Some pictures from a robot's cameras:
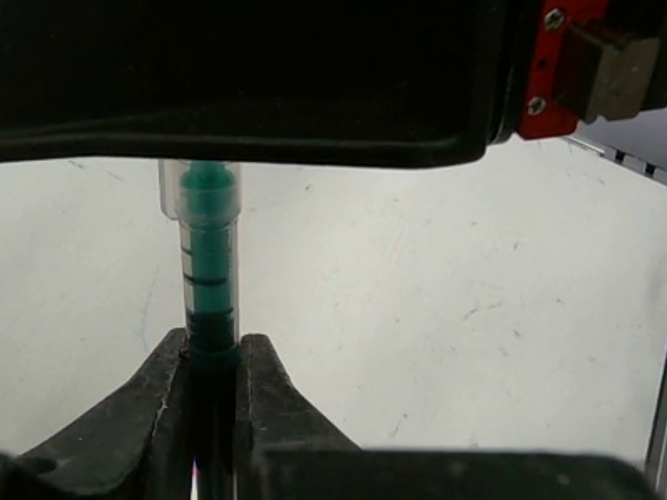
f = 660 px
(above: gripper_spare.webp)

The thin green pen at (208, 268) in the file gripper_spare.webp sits 4.3 in from the camera.
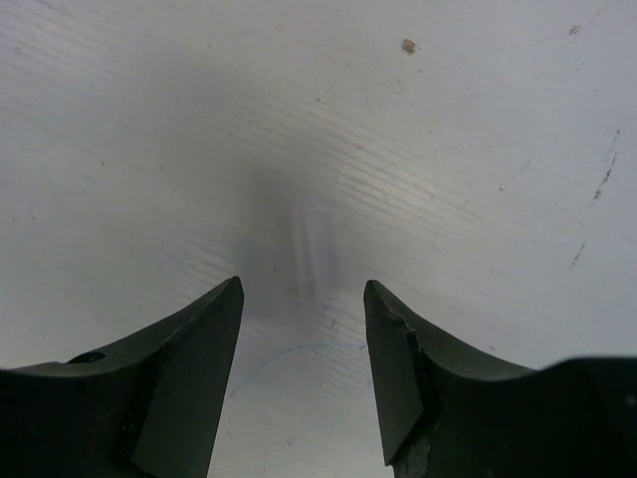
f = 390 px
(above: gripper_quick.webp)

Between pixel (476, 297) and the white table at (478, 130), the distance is 3.1 in.
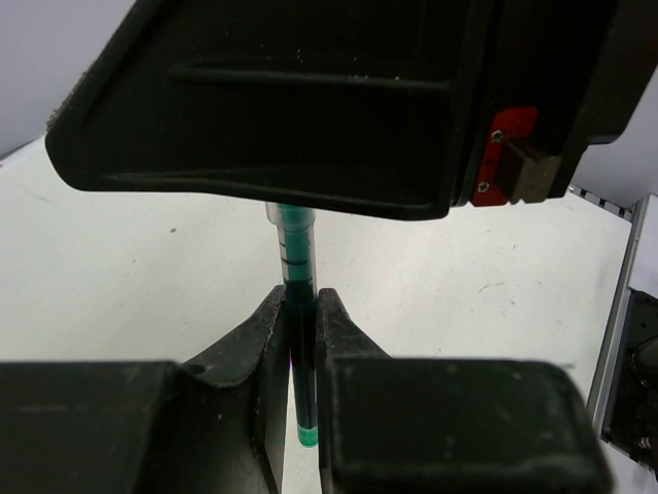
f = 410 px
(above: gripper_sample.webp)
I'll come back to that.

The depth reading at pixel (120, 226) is 18.3 in.
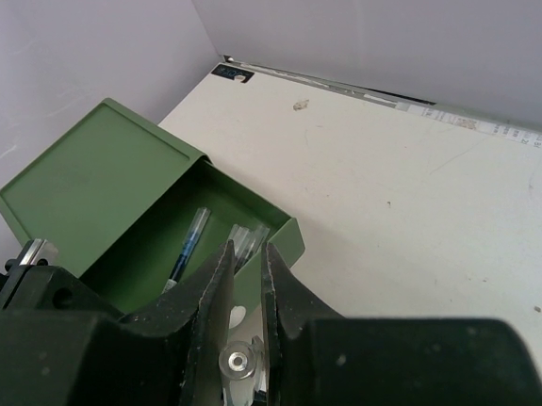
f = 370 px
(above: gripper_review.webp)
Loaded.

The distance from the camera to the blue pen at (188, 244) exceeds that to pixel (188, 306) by 11.1 in.
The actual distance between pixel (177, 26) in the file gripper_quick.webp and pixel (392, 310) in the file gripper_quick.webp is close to 5.6 in.
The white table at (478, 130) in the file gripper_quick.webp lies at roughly 6.8 in from the camera.
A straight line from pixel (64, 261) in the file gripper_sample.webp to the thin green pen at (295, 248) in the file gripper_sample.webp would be 16.6 in long.
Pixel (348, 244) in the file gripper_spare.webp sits 20.3 in from the camera.
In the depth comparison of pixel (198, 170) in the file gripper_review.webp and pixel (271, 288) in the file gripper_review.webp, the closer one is pixel (271, 288) in the file gripper_review.webp.
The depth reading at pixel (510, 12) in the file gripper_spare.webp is 3.0 in.
